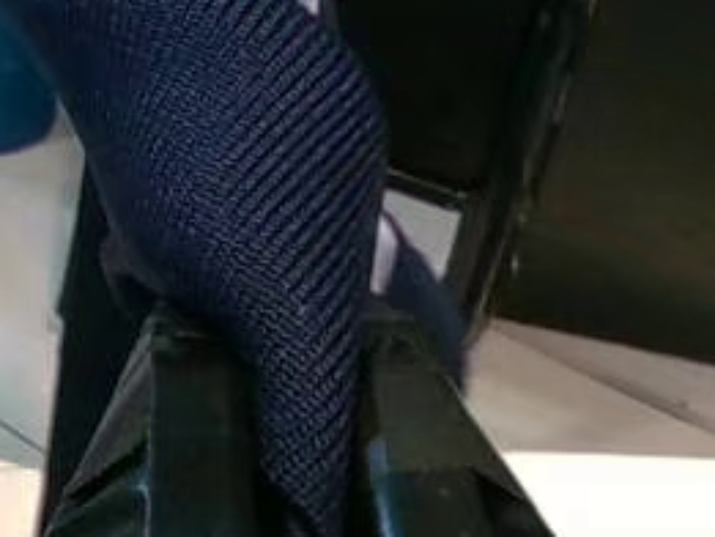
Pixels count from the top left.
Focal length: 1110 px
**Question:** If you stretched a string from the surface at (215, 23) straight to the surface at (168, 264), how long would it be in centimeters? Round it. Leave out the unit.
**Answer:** 2

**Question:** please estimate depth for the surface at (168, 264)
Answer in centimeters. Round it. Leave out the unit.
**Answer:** 8

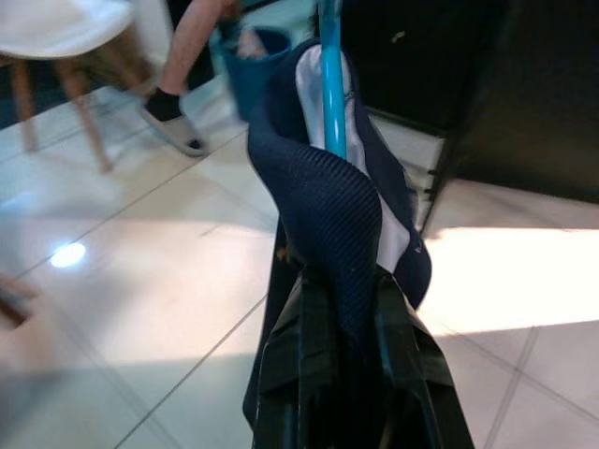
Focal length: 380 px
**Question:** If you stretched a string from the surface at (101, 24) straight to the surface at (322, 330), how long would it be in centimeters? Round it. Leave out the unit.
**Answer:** 124

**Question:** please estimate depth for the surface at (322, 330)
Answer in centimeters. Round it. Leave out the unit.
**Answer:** 7

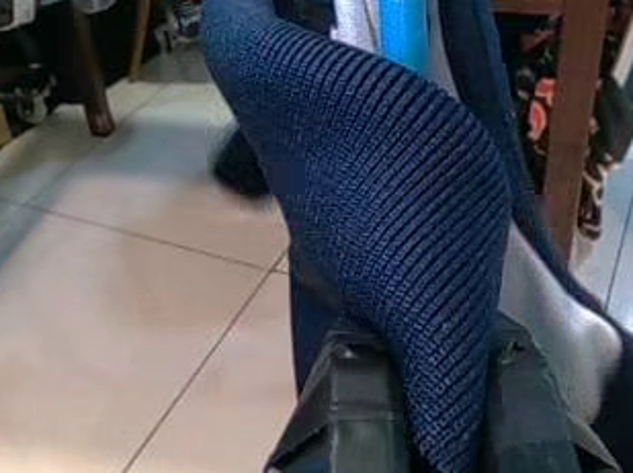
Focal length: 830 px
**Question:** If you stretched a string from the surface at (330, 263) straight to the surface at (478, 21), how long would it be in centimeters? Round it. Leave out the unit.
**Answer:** 7

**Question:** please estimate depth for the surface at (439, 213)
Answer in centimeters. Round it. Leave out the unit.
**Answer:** 8

